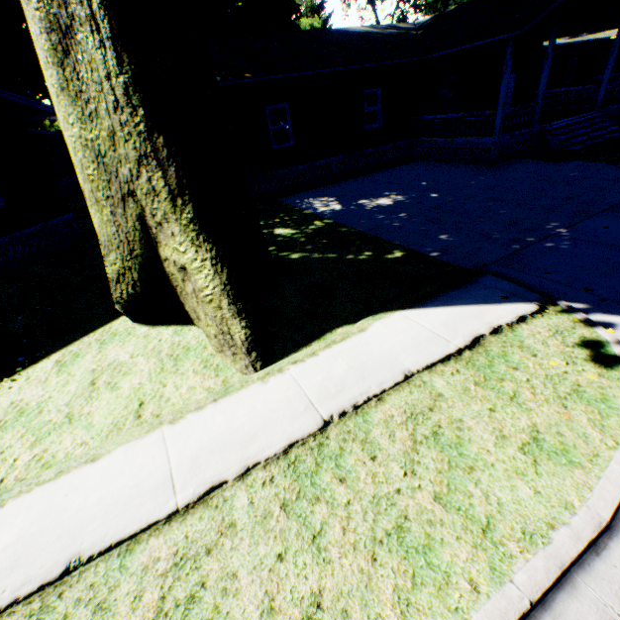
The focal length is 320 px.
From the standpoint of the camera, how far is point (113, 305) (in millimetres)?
7488

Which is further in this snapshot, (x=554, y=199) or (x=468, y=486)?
(x=554, y=199)

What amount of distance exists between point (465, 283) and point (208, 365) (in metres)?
4.84

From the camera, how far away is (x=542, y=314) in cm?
488

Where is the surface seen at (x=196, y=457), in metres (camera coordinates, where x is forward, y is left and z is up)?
(3.64, 1.30, -1.68)

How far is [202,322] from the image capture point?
5380 millimetres

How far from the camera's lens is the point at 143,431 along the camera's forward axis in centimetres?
405

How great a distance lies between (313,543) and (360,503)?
0.53 meters

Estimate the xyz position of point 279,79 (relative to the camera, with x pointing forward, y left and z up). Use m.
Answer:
(12.83, 1.24, 9.39)

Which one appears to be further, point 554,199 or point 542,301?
point 554,199

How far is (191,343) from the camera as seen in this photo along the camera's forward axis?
18.8 ft

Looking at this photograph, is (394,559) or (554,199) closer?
(394,559)

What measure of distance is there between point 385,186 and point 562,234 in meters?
7.48

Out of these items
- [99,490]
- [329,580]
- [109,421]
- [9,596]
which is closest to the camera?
[329,580]

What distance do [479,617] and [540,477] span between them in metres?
1.32

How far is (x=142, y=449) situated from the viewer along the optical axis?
3835 millimetres

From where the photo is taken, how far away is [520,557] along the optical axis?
8.18ft

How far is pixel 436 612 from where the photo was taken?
7.54 ft

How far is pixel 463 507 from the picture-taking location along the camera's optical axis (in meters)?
2.83

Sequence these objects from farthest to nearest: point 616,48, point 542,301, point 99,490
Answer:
point 616,48 > point 542,301 > point 99,490

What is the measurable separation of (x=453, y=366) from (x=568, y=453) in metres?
1.43

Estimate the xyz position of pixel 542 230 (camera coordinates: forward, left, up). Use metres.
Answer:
(7.64, -5.58, 1.92)

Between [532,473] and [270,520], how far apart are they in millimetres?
2481
